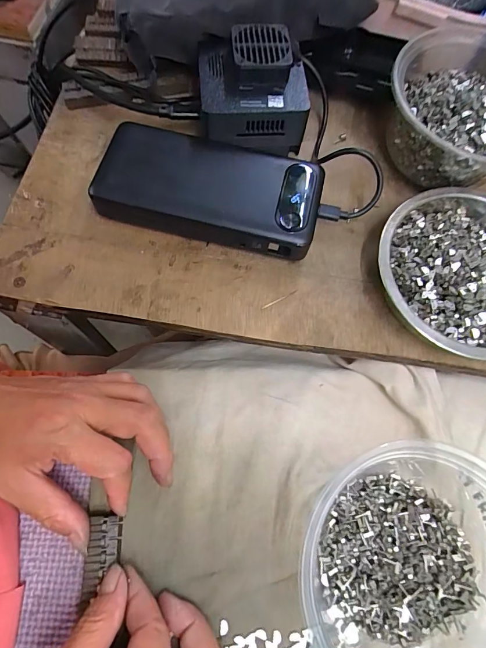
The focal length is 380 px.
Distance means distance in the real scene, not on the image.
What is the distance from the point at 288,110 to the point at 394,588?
0.312 metres

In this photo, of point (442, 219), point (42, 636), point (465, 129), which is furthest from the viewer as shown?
point (442, 219)

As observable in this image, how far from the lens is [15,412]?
0.211 metres

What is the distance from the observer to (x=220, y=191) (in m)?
0.264

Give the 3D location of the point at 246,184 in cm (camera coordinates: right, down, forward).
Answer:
(0.2, -9.7, 26.4)

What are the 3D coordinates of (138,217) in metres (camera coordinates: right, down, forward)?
(-0.073, -0.074, 0.265)

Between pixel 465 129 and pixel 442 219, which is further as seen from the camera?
pixel 442 219

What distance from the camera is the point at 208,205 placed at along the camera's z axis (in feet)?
0.859

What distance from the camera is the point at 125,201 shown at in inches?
9.99

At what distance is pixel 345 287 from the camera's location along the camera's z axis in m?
0.268

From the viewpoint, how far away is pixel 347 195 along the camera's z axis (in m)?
0.297

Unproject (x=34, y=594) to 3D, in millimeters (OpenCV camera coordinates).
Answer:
(-122, 158, 222)

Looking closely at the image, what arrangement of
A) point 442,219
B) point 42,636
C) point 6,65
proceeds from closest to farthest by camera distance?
point 42,636, point 442,219, point 6,65

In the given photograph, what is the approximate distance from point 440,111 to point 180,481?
0.975 feet

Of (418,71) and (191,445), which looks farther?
(418,71)

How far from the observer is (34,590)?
223 millimetres

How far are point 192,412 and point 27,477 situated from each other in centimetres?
10.2

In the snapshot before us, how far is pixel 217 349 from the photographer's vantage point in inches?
12.56

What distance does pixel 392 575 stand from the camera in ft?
0.741

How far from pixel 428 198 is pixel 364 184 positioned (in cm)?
4.9

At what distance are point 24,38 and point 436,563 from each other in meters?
0.587

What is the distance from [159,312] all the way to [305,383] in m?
0.116

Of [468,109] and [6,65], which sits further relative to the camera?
[6,65]
